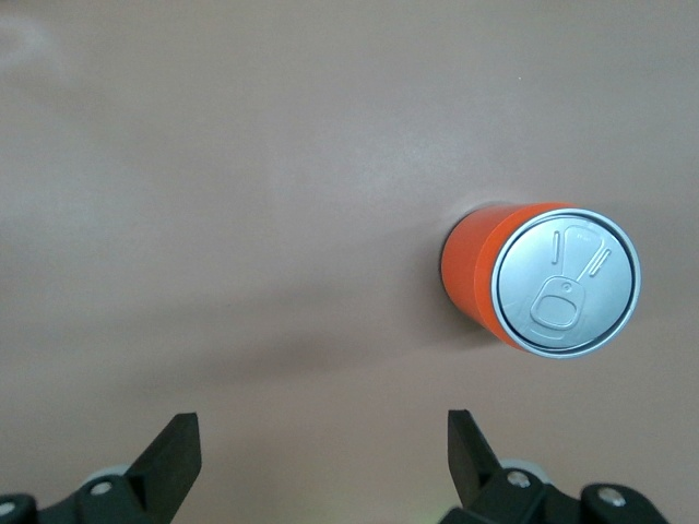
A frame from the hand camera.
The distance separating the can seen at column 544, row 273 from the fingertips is 36.3 centimeters.
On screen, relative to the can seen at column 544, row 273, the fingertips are lower.
